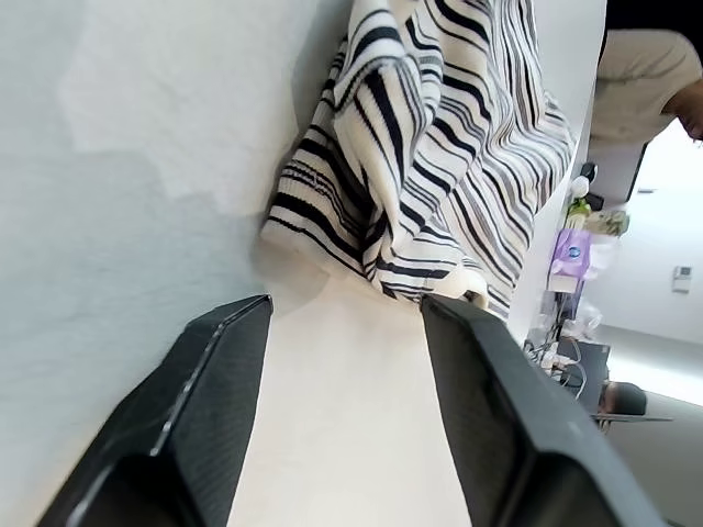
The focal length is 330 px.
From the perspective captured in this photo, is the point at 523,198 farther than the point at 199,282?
Yes

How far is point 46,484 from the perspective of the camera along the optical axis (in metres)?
0.069

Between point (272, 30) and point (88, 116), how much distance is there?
5.2cm

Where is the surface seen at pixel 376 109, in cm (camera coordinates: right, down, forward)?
(0.7, -4.5, 8.6)

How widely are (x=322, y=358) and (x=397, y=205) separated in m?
0.064

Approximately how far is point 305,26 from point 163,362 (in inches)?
3.80

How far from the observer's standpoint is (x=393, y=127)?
89mm

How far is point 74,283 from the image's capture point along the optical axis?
65 millimetres

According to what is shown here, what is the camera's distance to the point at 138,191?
71 millimetres

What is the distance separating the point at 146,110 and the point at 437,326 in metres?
0.083

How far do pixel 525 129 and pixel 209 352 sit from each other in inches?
9.74

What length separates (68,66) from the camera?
6.0 cm

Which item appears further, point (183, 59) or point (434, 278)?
point (434, 278)

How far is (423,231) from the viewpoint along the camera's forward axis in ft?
0.432

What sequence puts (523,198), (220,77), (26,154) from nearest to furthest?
1. (26,154)
2. (220,77)
3. (523,198)

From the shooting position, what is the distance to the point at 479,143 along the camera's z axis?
13.9cm

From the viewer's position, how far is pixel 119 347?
73 millimetres

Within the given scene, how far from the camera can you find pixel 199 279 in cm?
8.5

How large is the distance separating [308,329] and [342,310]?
0.018 metres

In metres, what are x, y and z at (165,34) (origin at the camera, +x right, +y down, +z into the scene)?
(-0.039, -0.053, 0.071)

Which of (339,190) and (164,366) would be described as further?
(339,190)

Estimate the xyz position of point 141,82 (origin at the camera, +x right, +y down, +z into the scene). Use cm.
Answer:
(-4.3, -4.1, 6.9)

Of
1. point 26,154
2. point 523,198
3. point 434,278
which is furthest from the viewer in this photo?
point 523,198
